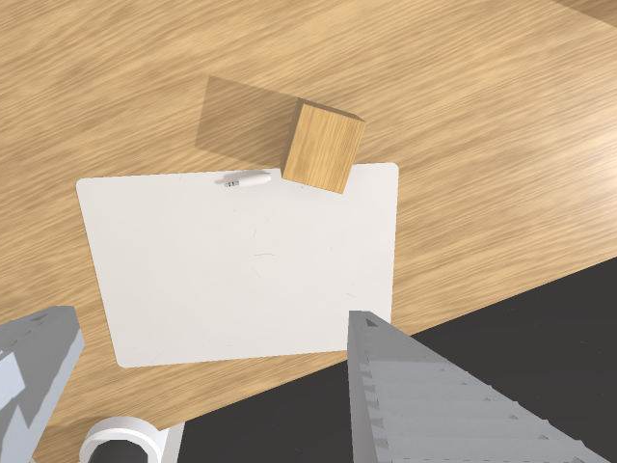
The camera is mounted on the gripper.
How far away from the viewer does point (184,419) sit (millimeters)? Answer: ~511 millimeters
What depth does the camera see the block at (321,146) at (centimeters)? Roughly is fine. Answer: ~35 centimeters
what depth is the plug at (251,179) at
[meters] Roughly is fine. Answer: ~0.40 meters
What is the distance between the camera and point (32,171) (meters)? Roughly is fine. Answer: ~0.39 meters
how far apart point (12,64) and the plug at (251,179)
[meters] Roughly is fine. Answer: ~0.21 meters
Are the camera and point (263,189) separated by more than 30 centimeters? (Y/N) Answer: Y
